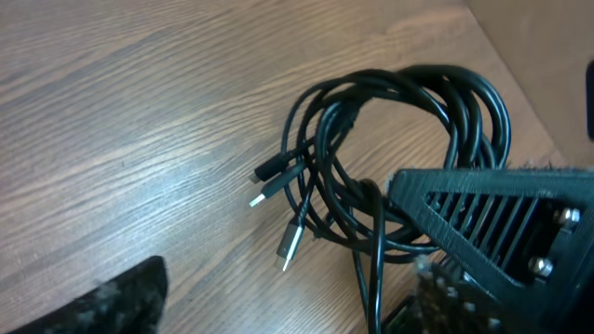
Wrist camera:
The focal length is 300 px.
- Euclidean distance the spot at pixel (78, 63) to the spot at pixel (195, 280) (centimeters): 28.6
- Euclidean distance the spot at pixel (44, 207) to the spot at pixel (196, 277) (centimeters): 17.2
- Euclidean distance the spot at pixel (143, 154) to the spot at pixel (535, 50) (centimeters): 74.0
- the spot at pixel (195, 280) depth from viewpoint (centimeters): 34.1
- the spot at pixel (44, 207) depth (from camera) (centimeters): 30.8
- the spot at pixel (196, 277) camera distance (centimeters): 34.2
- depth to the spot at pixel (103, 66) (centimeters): 36.0
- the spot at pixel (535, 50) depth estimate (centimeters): 60.3
